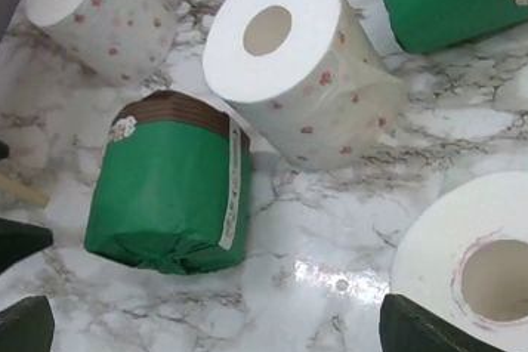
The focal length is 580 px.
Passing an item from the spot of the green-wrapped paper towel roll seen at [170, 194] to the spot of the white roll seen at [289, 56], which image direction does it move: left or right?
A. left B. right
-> B. right
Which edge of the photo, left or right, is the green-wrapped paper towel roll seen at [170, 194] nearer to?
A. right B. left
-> B. left
